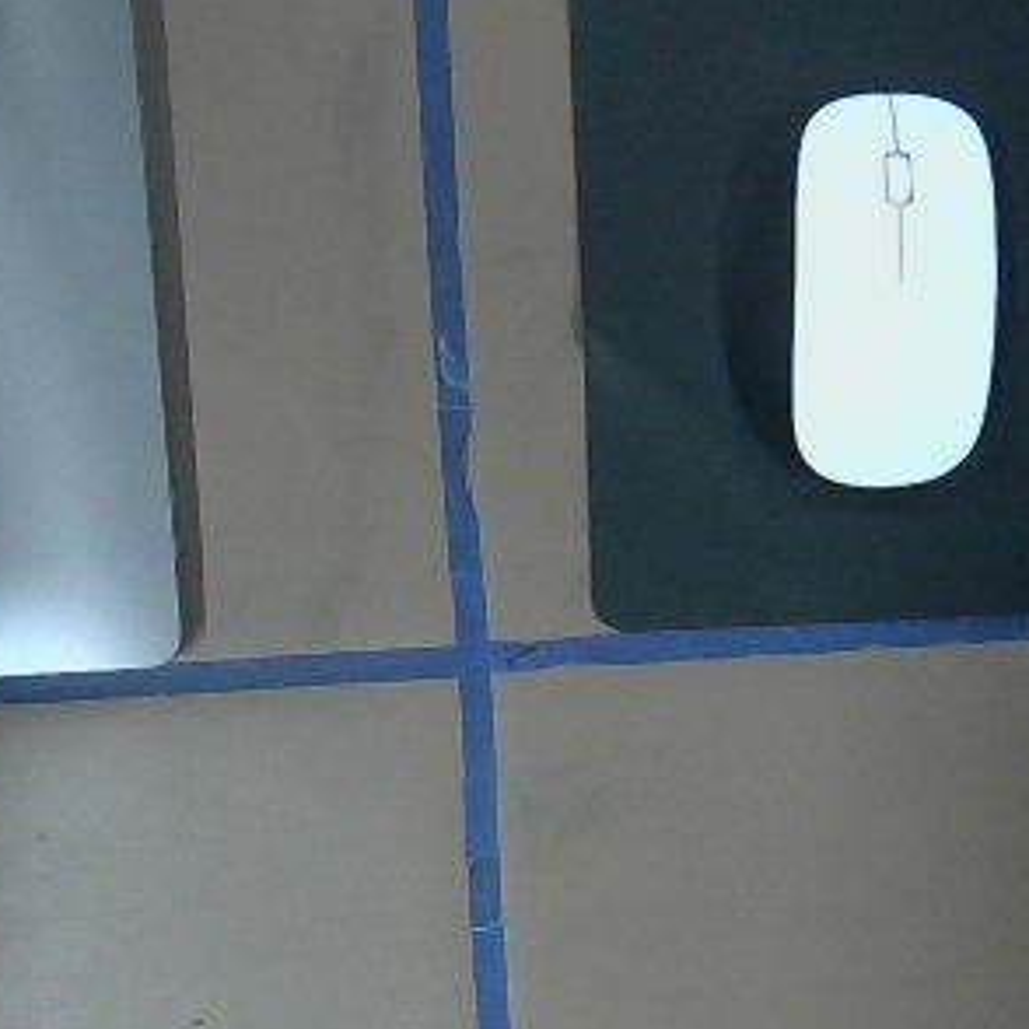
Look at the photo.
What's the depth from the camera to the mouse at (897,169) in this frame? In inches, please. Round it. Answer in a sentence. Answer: From the lens, the mouse at (897,169) is about 18 in away.
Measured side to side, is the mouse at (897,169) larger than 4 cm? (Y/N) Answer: Y
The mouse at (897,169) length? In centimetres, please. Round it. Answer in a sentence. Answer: Based on the photo, the length of the mouse at (897,169) is estimated at 11 cm.
